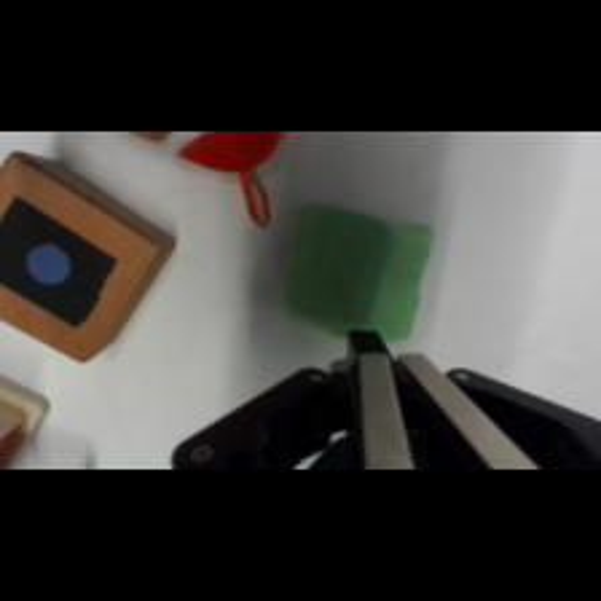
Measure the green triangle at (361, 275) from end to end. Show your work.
Real size: about 9.2 cm
Edges: (287, 261), (421, 288)
Size in the image = sqrt((421 - 287)^2 + (288 - 261)^2) = 137 px
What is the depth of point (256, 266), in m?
0.23
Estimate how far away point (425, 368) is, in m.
0.11
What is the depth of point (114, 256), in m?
0.18
